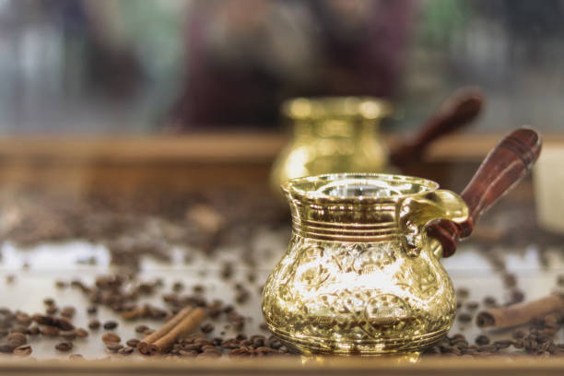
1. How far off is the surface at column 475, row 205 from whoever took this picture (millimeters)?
494
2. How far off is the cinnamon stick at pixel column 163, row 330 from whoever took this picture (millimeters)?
512
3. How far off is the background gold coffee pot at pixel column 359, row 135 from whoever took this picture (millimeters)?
783
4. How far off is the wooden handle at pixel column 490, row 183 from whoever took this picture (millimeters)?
496
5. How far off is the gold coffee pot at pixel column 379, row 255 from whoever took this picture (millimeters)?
455
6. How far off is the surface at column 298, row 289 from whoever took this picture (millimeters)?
457
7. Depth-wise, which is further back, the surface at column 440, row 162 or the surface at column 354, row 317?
surface at column 440, row 162
